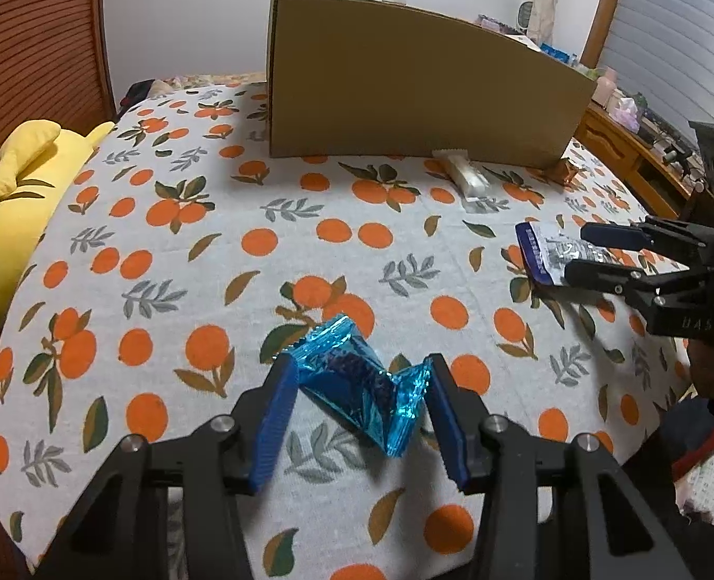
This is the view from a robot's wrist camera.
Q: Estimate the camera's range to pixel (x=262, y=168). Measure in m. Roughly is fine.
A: 0.21 meters.
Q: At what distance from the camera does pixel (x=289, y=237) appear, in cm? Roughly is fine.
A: 18 centimeters.
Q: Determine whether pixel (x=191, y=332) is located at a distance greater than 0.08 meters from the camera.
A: Yes.
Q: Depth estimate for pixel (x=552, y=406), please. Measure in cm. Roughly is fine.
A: 13 centimeters.
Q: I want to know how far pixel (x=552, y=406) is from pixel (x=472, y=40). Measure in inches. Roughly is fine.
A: 9 inches.
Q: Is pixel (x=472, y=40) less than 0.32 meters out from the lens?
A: Yes.
